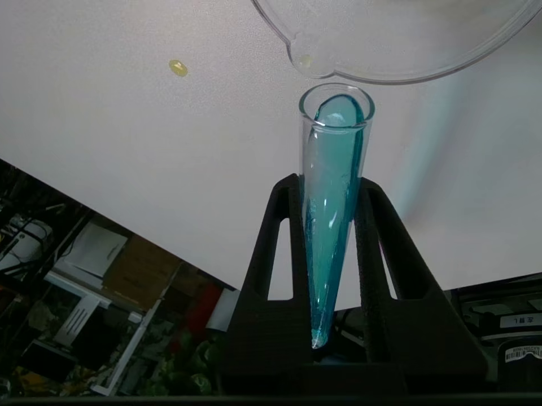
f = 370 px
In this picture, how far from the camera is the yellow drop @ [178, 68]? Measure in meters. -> About 0.210 meters from the camera.
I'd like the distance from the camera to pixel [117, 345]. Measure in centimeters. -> Somewhere near 258.5 centimeters.
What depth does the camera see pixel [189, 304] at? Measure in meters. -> Estimated at 3.024 meters.
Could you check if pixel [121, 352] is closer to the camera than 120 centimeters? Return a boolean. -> false
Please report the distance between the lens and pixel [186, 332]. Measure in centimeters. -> Roughly 241.3 centimeters.
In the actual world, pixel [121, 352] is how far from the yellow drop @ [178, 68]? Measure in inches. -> The distance is about 109.0 inches.
